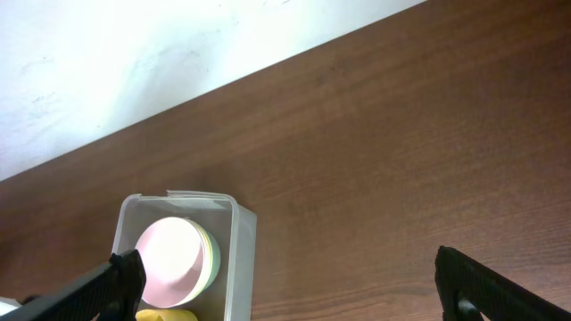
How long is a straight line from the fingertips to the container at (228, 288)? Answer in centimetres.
28.4
